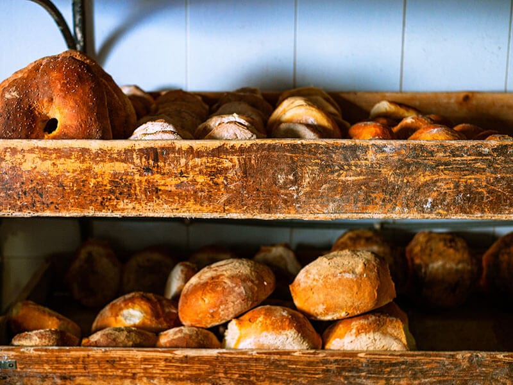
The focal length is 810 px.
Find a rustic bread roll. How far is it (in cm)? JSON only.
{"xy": [342, 285], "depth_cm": 137.6}
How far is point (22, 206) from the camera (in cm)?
122.0
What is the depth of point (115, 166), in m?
1.209
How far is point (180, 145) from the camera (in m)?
1.204
